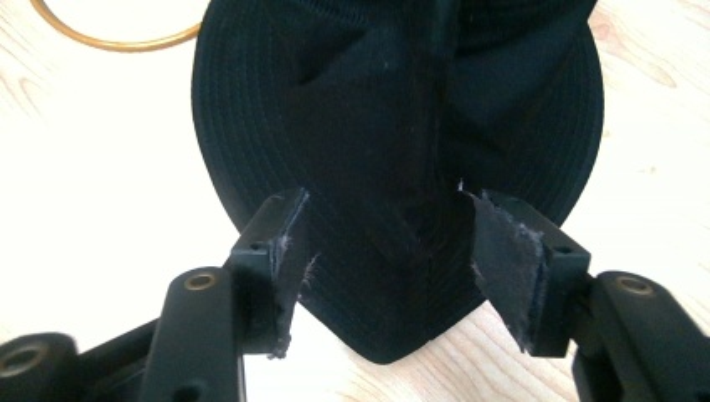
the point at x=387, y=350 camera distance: 18.3 centimetres
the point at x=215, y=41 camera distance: 22.3 centimetres
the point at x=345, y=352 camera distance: 19.3 centimetres
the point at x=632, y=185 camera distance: 21.9 centimetres
